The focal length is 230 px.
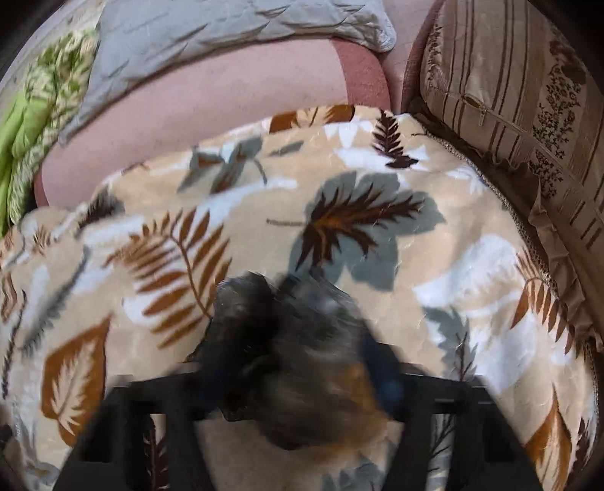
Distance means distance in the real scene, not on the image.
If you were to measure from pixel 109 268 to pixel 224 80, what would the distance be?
0.31 m

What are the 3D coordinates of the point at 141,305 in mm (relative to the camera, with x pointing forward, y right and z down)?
(160, -137, 49)

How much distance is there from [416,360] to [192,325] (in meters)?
0.15

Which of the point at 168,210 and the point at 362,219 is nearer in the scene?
the point at 362,219

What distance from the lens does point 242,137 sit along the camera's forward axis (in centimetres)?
30.6

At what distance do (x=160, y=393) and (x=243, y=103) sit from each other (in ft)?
1.19

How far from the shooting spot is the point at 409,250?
6.53 inches

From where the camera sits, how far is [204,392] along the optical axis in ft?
0.21

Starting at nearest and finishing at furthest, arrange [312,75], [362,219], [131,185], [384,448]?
[384,448]
[362,219]
[131,185]
[312,75]

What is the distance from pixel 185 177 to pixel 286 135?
0.483ft

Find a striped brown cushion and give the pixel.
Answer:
(511,93)

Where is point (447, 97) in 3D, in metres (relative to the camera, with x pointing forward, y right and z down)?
(0.253, 0.223, -0.233)

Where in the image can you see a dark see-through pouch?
(302, 360)

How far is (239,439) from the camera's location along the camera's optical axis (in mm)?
99

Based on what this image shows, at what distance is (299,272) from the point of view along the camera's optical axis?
0.16m

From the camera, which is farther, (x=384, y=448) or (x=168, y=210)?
(x=168, y=210)

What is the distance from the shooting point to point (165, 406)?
0.05 m

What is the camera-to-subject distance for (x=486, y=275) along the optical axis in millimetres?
141

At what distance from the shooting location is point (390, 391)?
64mm
